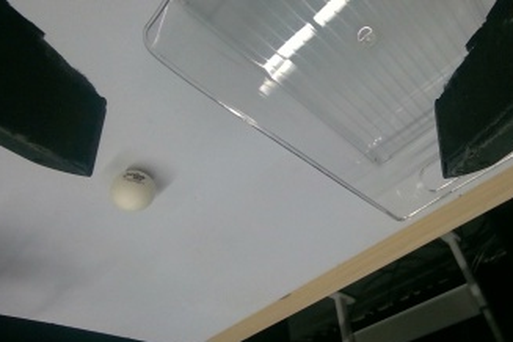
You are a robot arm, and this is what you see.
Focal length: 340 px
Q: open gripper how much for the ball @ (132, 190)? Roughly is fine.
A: 4 cm
